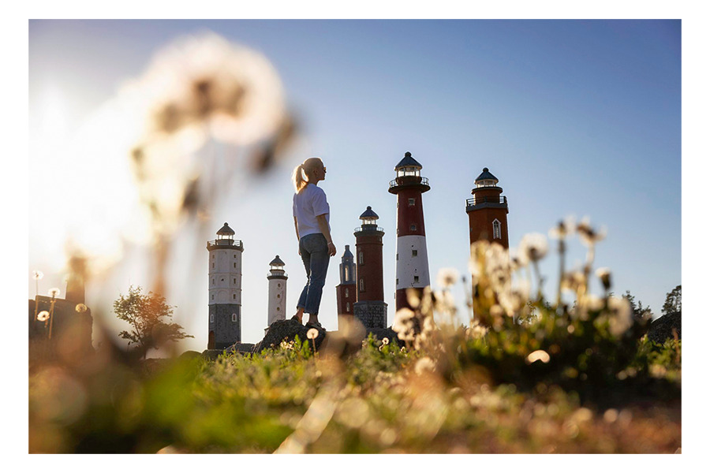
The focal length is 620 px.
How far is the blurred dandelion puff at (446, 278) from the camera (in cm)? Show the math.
Edge pixels: (436, 278), (460, 278)
Actual size ≈ 16.3 cm
Apparent size = 460 - 436 = 24 px
Distance from the camera = focal length × actual size / apparent size = 620 × 16.3 / 24 = 421.1 cm
